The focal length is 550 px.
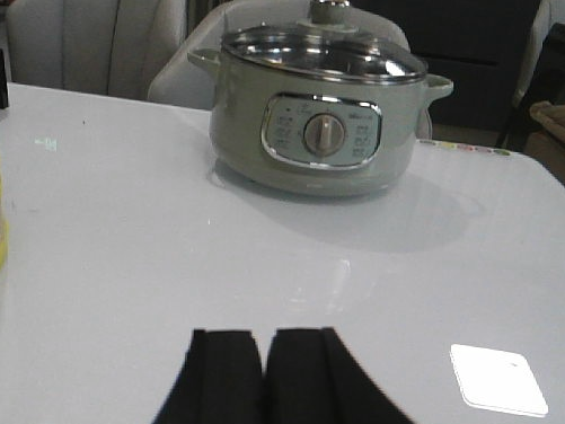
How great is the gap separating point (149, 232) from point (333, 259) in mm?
171

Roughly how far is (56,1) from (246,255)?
1.222 m

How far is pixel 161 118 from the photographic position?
80.6cm

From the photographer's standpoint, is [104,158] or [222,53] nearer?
[222,53]

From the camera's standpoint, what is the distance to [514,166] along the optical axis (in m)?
0.823

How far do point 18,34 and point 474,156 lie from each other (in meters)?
1.160

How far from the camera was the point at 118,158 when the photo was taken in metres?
0.659

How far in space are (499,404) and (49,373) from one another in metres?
0.288

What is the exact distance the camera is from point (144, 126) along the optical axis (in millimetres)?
767

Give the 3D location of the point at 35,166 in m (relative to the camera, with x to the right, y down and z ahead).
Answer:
(-0.273, -0.050, 0.606)

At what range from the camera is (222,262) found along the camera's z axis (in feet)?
1.560

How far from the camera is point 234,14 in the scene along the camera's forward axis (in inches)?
38.93

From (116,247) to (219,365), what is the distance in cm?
39.8

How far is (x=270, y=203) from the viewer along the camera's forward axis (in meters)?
0.600

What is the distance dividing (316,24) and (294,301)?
34.1 centimetres

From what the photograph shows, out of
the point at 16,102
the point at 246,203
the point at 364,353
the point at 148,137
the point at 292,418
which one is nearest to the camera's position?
the point at 292,418

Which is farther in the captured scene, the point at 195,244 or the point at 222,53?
the point at 222,53

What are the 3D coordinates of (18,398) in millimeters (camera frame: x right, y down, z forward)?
(-154, 109, 318)

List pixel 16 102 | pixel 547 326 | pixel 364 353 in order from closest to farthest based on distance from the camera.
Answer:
pixel 364 353 < pixel 547 326 < pixel 16 102

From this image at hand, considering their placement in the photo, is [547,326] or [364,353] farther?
[547,326]

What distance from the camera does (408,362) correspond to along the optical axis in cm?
39.2

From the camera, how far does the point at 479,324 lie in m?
0.448

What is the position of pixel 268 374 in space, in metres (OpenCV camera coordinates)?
(-0.003, 0.031, 0.104)
